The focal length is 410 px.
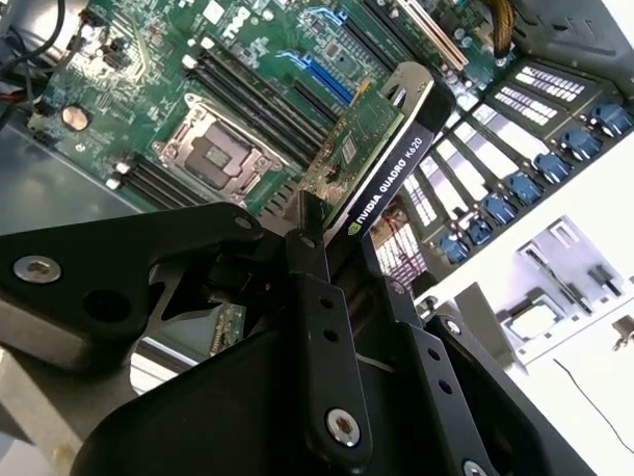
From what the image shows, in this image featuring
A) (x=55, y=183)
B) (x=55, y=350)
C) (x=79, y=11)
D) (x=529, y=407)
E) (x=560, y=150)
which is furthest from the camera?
(x=55, y=183)

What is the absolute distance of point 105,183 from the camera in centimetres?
38.4

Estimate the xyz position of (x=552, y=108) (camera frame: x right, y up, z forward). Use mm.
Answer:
(157, 86, 273)

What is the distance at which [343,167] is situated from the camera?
146mm

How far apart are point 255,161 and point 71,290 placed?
0.317m

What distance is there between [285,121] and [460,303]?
0.272 m

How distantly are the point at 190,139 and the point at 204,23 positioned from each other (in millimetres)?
95

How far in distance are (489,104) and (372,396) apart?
1.068 ft

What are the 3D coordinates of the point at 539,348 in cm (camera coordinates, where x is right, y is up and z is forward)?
(30.0, -14.9, 55.2)

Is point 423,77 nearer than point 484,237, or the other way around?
point 423,77

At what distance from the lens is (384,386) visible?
83 mm

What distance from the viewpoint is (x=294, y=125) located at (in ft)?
1.180

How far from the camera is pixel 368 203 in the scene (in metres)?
0.130

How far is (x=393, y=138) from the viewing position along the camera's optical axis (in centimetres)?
12.3

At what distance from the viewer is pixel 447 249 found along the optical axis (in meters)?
0.290

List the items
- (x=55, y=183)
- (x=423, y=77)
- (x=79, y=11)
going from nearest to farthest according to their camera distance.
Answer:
(x=423, y=77) → (x=79, y=11) → (x=55, y=183)

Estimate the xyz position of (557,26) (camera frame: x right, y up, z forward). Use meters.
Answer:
(0.148, 0.130, 0.253)

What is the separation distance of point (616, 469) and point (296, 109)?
2.766 feet

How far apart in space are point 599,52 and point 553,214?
0.095m

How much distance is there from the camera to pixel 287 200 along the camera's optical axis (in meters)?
0.398

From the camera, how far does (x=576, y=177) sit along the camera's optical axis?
23.4cm

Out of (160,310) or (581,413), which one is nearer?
(160,310)

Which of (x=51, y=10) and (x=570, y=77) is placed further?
(x=51, y=10)
